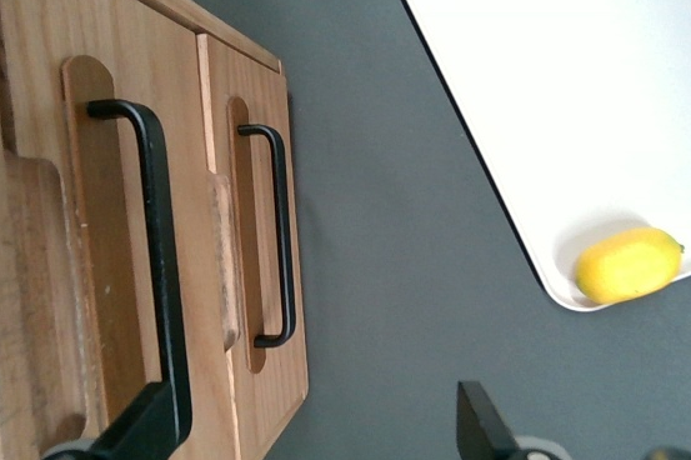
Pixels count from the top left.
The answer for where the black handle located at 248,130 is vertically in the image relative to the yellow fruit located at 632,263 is up.
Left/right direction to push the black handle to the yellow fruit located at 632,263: right.
